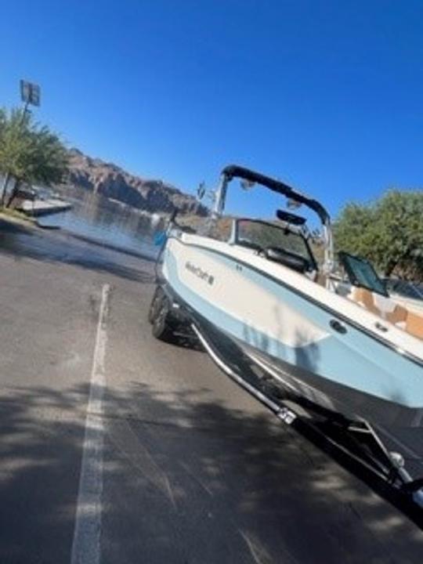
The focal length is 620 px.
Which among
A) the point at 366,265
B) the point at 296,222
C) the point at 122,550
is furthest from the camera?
the point at 296,222

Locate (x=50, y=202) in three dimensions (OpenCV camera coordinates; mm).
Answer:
(-15086, -7451, 57750)

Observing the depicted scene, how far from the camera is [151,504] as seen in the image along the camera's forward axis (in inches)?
161

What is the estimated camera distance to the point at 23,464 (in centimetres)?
411

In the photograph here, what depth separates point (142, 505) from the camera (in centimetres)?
403

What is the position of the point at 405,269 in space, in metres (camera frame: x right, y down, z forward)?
(13.19, -0.88, 41.94)

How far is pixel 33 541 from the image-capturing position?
330 centimetres

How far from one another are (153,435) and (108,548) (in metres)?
1.86

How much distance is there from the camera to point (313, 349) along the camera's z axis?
16.5 ft

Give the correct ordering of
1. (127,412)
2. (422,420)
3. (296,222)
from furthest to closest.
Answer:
(296,222)
(127,412)
(422,420)

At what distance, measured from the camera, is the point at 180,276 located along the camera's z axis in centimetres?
812

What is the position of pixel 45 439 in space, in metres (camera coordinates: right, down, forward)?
(-1.24, 1.17, 4.61)

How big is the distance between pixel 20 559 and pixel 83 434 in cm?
180

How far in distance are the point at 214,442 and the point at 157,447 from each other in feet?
2.31

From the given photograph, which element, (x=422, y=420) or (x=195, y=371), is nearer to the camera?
(x=422, y=420)

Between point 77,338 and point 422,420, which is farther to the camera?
point 77,338

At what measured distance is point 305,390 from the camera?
17.9 ft

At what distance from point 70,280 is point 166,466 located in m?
8.99

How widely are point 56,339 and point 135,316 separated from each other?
3260 mm

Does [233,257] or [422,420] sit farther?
[233,257]

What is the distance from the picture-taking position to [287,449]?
600cm

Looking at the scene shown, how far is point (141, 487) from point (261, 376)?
7.42 ft

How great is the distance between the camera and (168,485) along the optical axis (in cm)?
442
